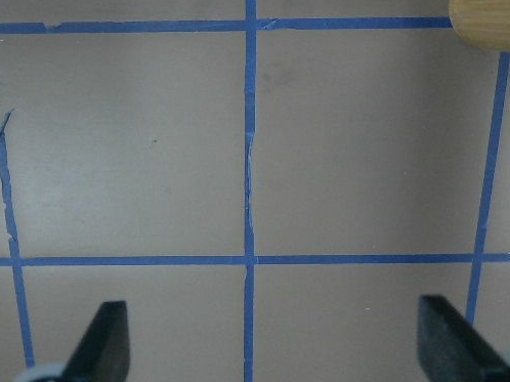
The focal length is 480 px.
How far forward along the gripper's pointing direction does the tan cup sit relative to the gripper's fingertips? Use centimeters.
21.5
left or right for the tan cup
right
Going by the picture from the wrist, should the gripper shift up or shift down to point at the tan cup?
up
